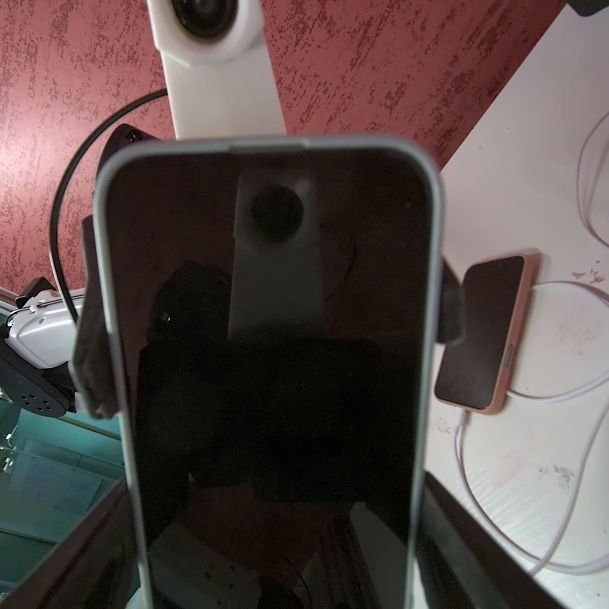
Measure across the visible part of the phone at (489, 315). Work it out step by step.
Real span ≈ 14.7 cm
Edge pixels: (465, 408), (505, 257)
Span in the image = sqrt((505 - 465)^2 + (408 - 257)^2) = 156 px
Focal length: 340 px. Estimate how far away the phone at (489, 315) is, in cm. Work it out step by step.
Distance = focal length * real span / span in the image = 340 * 14.7 / 156 = 32.0 cm
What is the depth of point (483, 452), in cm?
30.1
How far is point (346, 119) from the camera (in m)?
0.564
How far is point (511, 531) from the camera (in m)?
0.259
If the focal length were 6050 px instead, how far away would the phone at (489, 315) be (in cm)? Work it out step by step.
Distance = focal length * real span / span in the image = 6050 * 14.7 / 156 = 570.1 cm
